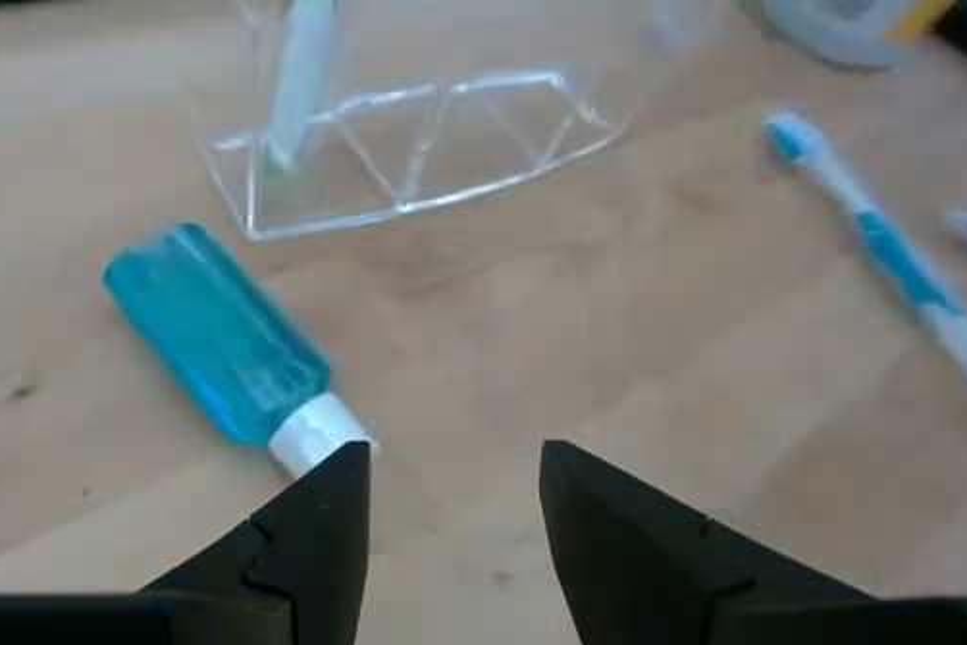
Could you tell me whether the blue tube would fit into a gap 3 in wide? (yes/no)
Yes
Can you tell how far the blue tube is from the camera?
Approx. 6.4 in
Checking: how far is the station from my camera right now?
Approx. 9.8 in
